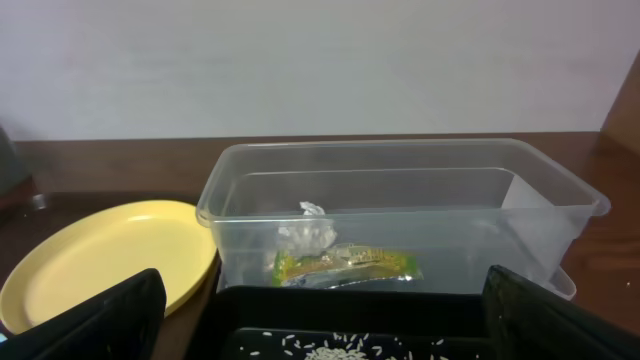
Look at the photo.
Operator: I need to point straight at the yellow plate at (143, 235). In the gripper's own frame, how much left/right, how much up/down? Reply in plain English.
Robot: Shift 0.200 m left and 0.141 m down.
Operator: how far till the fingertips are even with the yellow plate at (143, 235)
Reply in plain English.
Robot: About 0.235 m.
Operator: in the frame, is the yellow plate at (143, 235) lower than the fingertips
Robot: No.
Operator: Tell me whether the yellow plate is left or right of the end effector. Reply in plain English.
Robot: Left, no doubt.
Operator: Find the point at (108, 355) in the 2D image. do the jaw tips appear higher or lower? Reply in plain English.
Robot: In the 2D image, the jaw tips appear higher than the point at (108, 355).
